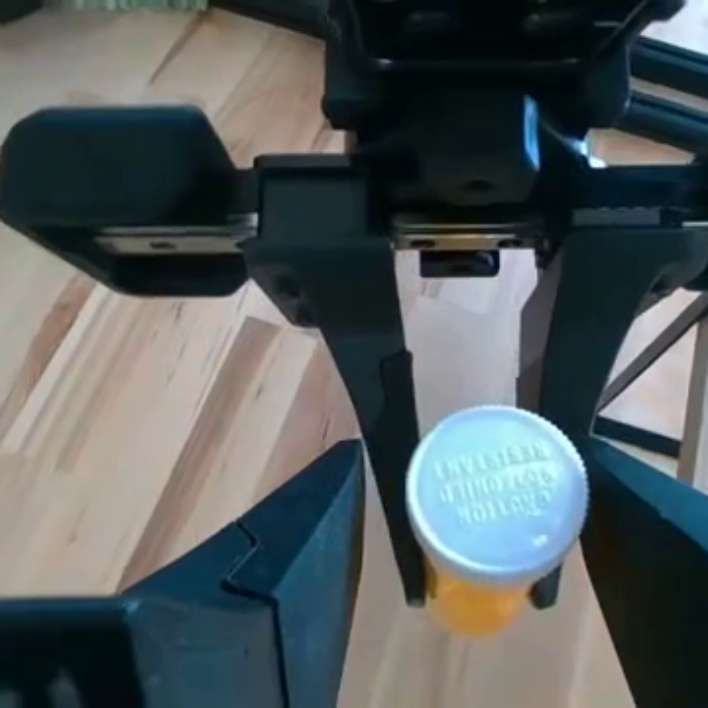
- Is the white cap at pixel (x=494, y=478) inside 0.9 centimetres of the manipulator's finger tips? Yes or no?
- No
